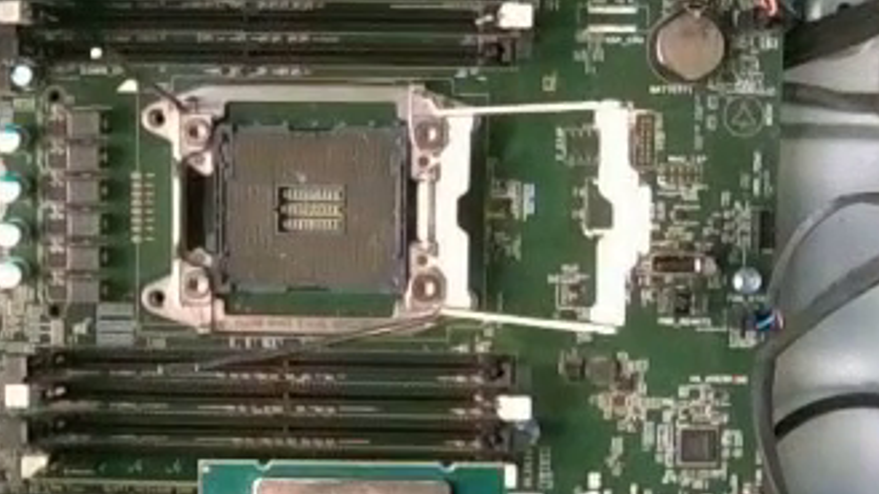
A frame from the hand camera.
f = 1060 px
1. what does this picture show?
it shows a top-down view of a green computer board with its processor socket open and empty.
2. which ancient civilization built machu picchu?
the inca
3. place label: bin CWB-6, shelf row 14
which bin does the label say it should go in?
it should go in bin CWB-6.
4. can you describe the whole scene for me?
a green circuit board is seen from above, with an open square processor socket near the middle and its metal frame swung out to the right. long dark memory slots run above and below the socket, and a round coin battery sits near the top right. dark cables lie over a grey surface on the right, and part of a chip with a metal lid shows at the bottom edge.
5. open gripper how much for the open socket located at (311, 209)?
about 8.7 cm
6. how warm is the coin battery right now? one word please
unknown
